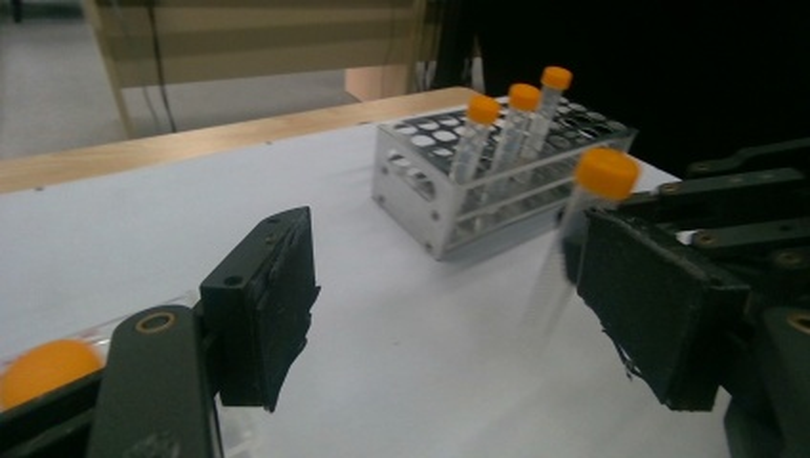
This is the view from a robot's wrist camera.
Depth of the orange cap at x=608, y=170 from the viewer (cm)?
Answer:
Around 14.5cm.
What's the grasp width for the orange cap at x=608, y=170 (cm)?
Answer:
Probably around 1.9cm.
